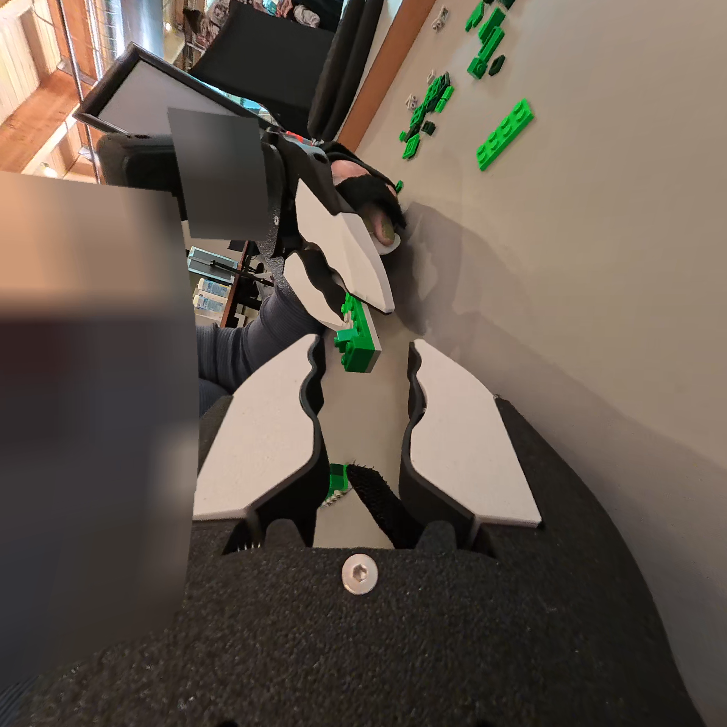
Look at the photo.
In this image, the depth of the flat green plate at pixel x=505, y=133 is roughly 162 millimeters.
The estimated distance from the flat green plate at pixel x=505, y=133 to the spot at x=535, y=16 is 79 millimeters.
Measured from the camera, the farther of the spot at x=62, y=105 and the spot at x=535, y=16 is the spot at x=62, y=105.
